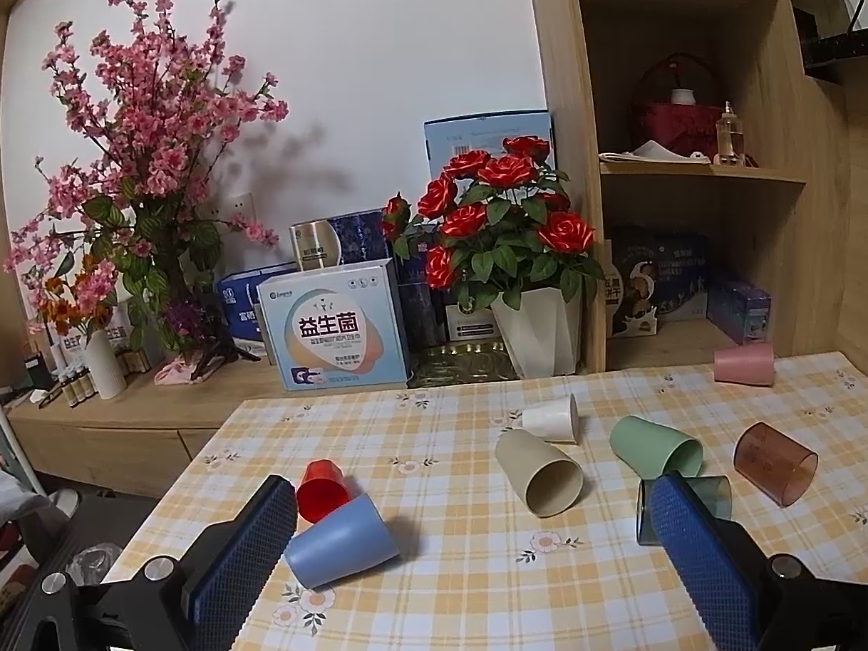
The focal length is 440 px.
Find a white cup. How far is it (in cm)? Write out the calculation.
Position in the image: (551, 419)
Endpoints: (521, 418), (578, 418)
Apparent span = 578 - 521 = 57 px
True span ≈ 7.5 cm
Depth = focal length · true span / apparent span = 440 · 7.5 / 57 = 57.9 cm
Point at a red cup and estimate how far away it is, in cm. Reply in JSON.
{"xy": [323, 488], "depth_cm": 46.8}
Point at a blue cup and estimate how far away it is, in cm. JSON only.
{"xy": [341, 548], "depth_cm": 36.9}
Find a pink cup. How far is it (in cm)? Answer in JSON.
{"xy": [745, 363], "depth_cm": 61.9}
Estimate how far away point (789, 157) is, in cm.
60.2
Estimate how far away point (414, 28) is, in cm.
81.7
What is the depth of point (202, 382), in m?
0.971
